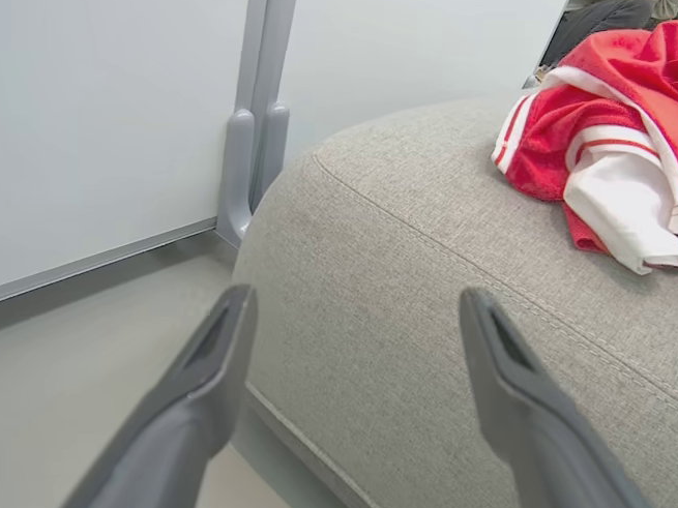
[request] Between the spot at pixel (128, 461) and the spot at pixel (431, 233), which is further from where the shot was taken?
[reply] The spot at pixel (431, 233)
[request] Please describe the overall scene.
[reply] A rounded piece of furniture upholstered in grey fabric stands on a smooth floor, with a crumpled red and white cloth resting on top of it. Behind it are plain white panels with grey vertical fittings between them. The two grey fingers of a gripper extend into the view from below.
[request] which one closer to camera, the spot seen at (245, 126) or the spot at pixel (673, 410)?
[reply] The spot at pixel (673, 410)
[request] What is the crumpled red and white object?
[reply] It is a piece of fabric that appears to be a garment, with striped trim along its edges.
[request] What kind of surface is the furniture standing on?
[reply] A smooth, light grey floor.
